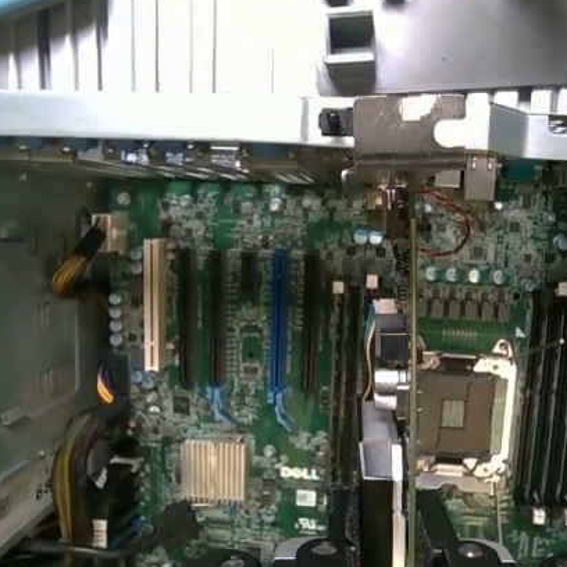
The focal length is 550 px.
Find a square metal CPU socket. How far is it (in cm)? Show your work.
Pixel: (455, 400)
Opposite edges: (452, 456), (457, 375)
Apparent size = √((457 − 452)² + (456 − 375)²) = 81 px
Real size ≈ 5.5 cm
Depth = focal length × real size ÷ apparent size = 550 × 5.5 ÷ 81 = 37.3 cm
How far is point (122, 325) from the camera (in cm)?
36.3
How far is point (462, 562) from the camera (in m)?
0.093
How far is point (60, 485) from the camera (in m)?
0.295
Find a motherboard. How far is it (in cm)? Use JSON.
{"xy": [245, 285], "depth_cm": 35.2}
